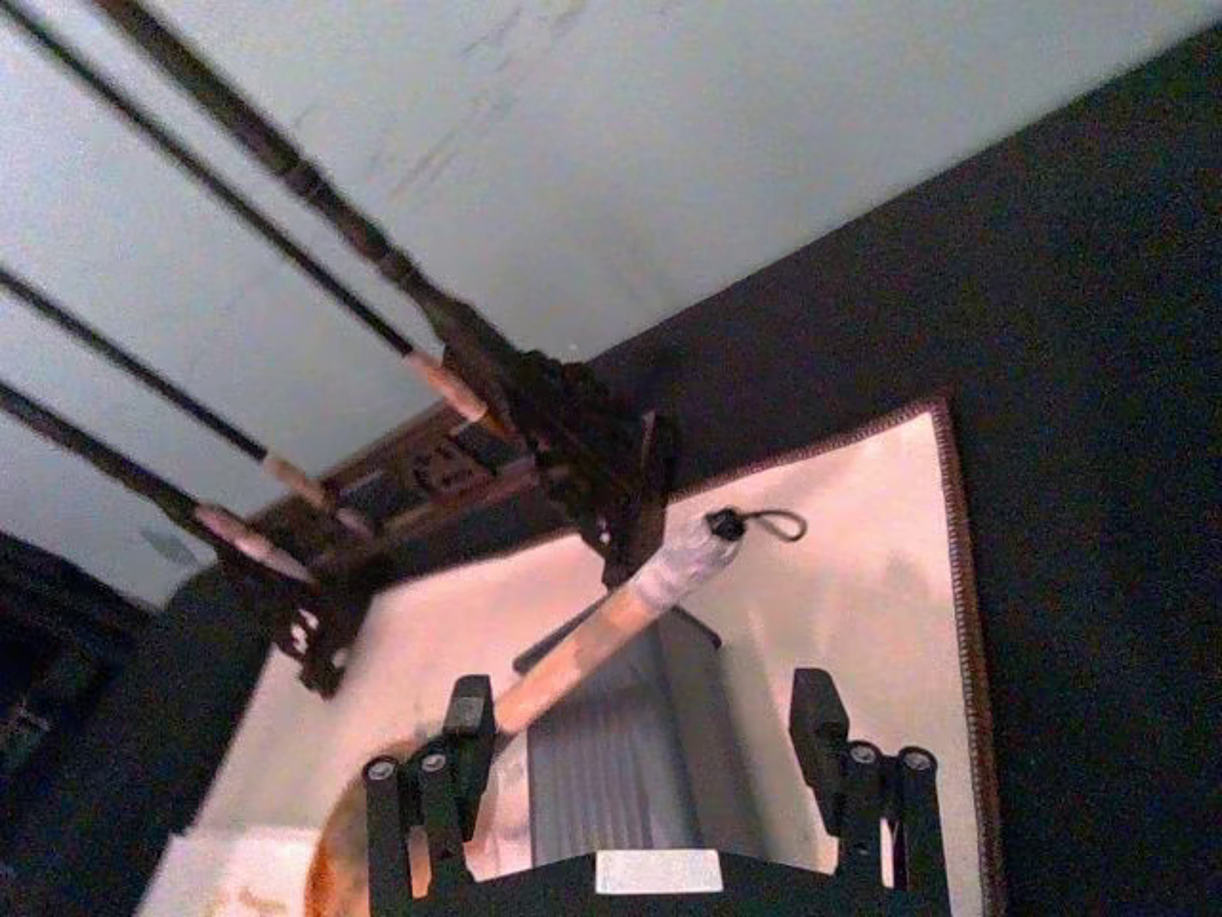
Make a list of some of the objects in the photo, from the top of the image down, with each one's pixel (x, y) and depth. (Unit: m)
- white felt mat: [867, 598]; 0.251 m
- wooden handled brush: [338, 874]; 0.330 m

